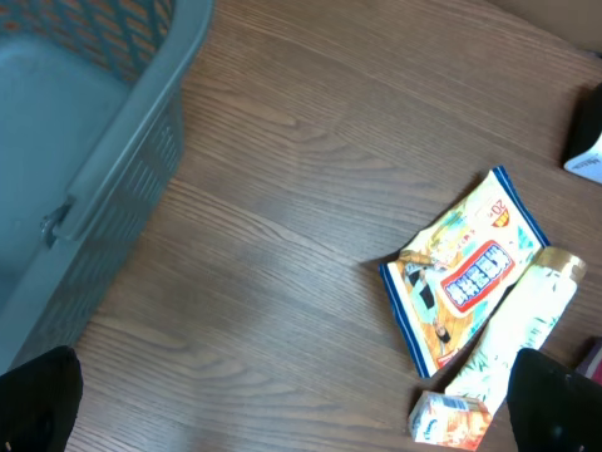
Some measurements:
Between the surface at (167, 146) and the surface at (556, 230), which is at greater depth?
The surface at (556, 230).

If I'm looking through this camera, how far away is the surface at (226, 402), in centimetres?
About 44.4 centimetres.

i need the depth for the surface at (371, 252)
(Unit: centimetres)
About 48.0 centimetres.

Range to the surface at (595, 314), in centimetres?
About 51.4 centimetres.

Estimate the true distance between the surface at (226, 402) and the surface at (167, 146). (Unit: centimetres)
About 28.4 centimetres.

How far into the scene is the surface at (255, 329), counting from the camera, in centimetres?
About 45.4 centimetres.

